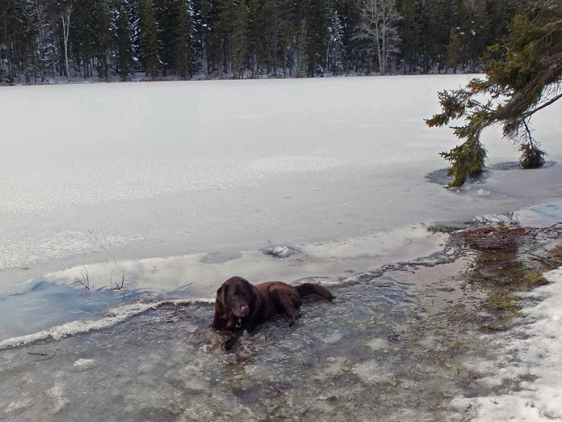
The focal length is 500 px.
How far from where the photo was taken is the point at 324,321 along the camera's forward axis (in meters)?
4.62

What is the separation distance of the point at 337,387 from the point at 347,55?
72608 millimetres

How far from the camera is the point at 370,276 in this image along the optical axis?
18.5 feet

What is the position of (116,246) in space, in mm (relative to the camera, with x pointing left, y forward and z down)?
(2186, 6568, 468)

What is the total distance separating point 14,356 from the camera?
4024 mm

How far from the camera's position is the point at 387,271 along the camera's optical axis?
579 cm

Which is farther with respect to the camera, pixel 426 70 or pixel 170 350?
pixel 426 70

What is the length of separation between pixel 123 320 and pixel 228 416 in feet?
6.09

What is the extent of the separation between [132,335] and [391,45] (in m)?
66.0

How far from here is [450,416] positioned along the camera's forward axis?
3080 millimetres

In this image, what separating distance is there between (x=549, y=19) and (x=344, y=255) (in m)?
5.88

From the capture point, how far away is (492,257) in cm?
615

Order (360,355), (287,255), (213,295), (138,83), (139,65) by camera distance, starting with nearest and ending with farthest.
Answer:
(360,355)
(213,295)
(287,255)
(138,83)
(139,65)

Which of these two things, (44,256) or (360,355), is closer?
(360,355)

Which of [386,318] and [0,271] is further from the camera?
[0,271]

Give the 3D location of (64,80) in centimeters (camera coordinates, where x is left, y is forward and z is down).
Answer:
(2562, 5823, -1540)

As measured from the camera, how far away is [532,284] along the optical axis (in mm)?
5201

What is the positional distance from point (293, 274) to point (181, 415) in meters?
2.81

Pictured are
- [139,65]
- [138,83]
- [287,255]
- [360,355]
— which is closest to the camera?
[360,355]

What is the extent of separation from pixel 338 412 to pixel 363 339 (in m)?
1.08

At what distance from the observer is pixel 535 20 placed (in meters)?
9.23

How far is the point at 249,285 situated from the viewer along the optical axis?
4.43 meters

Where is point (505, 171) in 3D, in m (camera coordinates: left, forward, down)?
(-5.12, 11.47, -0.89)
